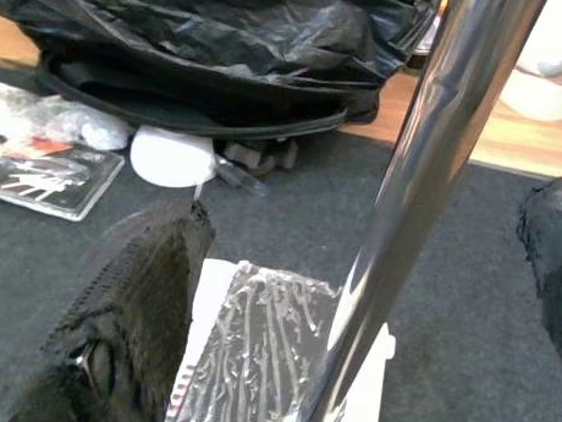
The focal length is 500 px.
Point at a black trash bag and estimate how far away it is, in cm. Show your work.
Location: (208, 31)
Endpoints: (5, 15), (433, 15)
Span in pixels = 433 − 5 = 428 px
Actual span ≈ 40.3 cm
Depth = focal length × actual span ÷ span in pixels = 500 × 40.3 ÷ 428 = 47.1 cm
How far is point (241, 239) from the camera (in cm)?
47.7
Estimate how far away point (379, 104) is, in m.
0.677
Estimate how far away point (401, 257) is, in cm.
13.4
